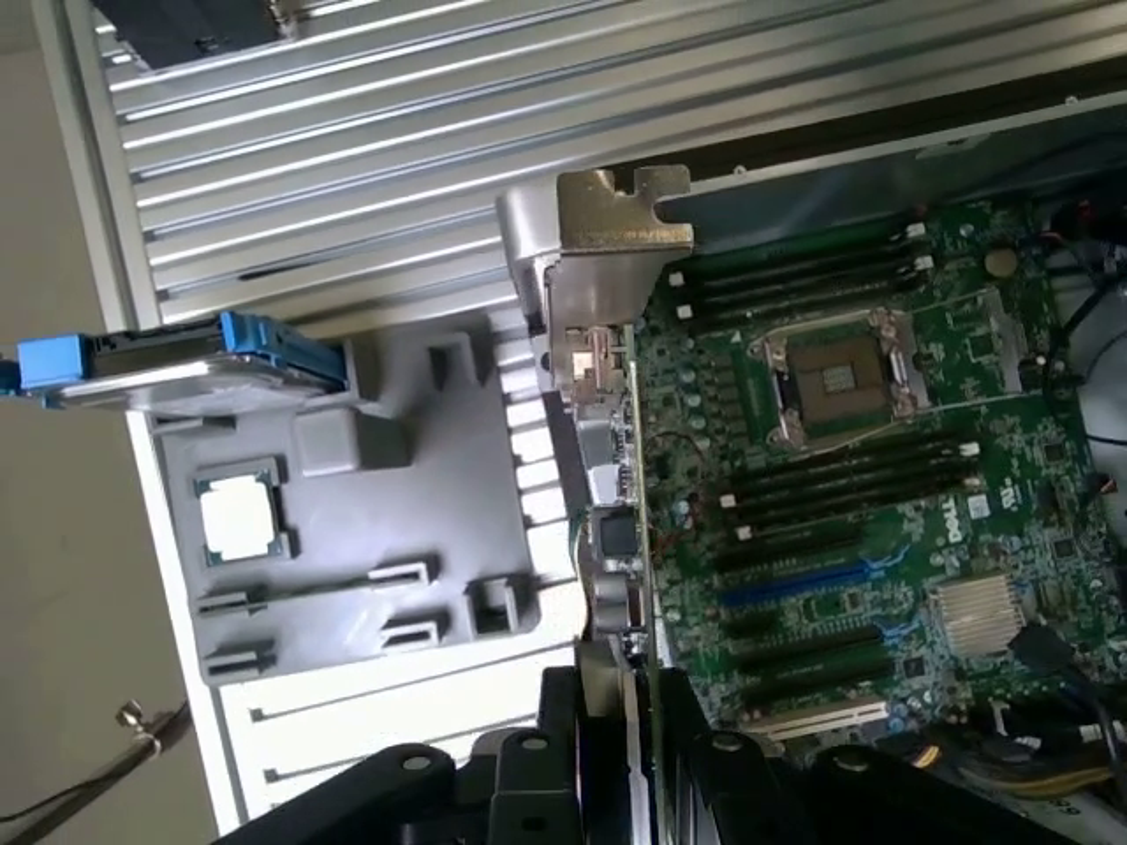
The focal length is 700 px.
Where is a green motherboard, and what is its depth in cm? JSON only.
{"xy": [874, 488], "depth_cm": 42.0}
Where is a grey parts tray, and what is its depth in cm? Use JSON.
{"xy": [377, 523], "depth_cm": 44.1}
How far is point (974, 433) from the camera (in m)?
0.422
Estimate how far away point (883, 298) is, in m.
0.424
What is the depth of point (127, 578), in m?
1.247
